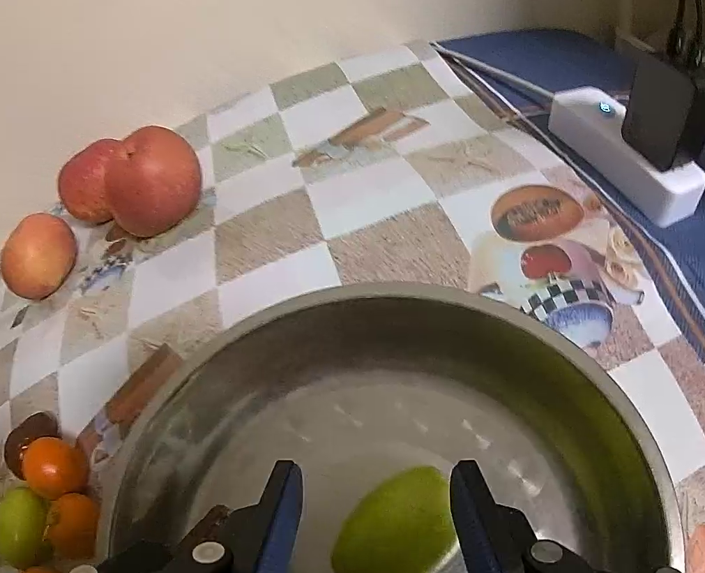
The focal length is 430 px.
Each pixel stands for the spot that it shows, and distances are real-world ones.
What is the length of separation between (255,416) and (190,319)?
0.076m

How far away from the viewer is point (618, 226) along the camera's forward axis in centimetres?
20.3

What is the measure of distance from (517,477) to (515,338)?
5.8cm

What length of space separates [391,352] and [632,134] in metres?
0.198

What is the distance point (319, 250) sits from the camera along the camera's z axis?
0.777 ft

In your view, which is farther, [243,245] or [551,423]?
[243,245]

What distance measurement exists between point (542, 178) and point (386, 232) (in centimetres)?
9.9

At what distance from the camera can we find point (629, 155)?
0.703 ft

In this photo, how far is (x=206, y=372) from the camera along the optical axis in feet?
0.603

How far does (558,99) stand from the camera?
0.257 meters

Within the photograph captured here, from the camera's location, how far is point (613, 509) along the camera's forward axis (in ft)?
0.409

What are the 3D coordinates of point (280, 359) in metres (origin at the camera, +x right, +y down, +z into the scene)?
(-0.033, 0.033, 0.192)

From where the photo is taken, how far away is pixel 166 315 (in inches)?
9.48

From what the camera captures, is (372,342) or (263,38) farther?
(263,38)

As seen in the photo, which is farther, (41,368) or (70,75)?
(70,75)

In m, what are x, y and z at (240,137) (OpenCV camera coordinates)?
(-0.097, -0.133, 0.353)

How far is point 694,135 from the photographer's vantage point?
0.576ft
